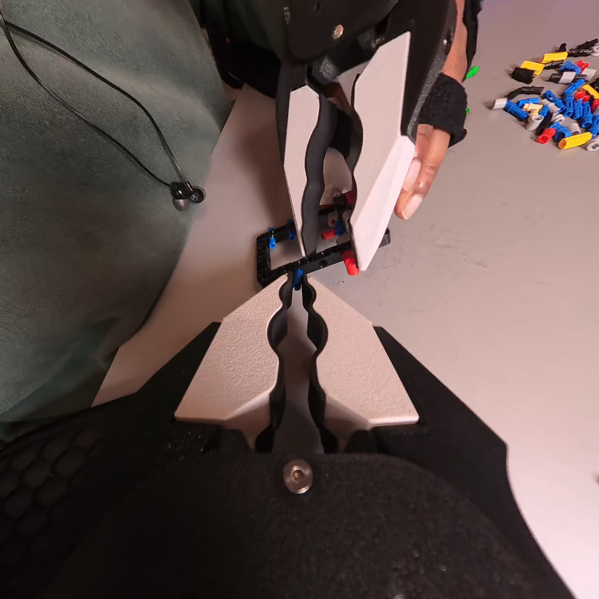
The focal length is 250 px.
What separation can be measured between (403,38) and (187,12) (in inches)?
8.66

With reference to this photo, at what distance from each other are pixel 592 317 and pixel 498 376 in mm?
64

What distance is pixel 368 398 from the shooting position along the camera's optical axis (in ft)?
0.225

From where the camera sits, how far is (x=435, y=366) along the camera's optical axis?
0.147 metres

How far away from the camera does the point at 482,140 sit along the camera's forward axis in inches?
8.11

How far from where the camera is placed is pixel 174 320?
194 mm

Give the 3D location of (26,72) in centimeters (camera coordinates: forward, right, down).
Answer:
(12.3, -13.3, -11.1)

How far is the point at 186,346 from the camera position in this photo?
0.084m

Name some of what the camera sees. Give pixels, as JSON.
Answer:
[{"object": "blue pin", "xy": [297, 279]}]

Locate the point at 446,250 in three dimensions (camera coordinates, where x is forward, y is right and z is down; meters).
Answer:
(0.174, 0.102, -0.034)

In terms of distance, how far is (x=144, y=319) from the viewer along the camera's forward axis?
195 millimetres

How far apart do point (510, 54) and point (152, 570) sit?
0.409 m

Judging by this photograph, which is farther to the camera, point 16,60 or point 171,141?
point 171,141

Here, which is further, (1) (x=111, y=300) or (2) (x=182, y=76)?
(2) (x=182, y=76)

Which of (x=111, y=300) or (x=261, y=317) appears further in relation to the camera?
(x=111, y=300)

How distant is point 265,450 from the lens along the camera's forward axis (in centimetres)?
14.6

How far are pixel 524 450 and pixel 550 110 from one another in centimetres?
25.4

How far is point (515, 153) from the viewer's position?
195mm
